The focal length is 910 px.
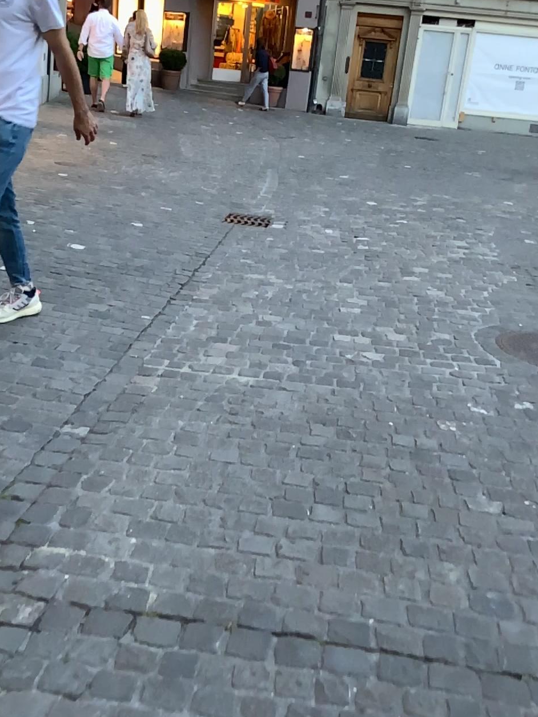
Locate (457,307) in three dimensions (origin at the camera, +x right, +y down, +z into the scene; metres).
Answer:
(1.00, -0.27, 4.85)

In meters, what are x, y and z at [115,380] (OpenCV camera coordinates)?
(-0.59, 0.08, 3.45)

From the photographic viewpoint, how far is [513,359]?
13.6 ft

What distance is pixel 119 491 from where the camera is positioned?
8.59ft

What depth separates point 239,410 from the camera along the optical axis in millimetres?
3291

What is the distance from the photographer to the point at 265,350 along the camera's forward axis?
3.95 m

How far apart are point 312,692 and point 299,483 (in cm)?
95

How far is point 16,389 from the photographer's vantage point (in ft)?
10.6

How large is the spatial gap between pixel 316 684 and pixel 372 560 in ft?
1.75

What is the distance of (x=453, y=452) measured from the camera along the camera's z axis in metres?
3.09

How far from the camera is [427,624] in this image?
214cm

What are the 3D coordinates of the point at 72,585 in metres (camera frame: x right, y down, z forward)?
(-0.46, 0.53, 2.14)

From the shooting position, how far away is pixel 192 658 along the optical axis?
193cm

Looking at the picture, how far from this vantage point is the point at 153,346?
3872 mm
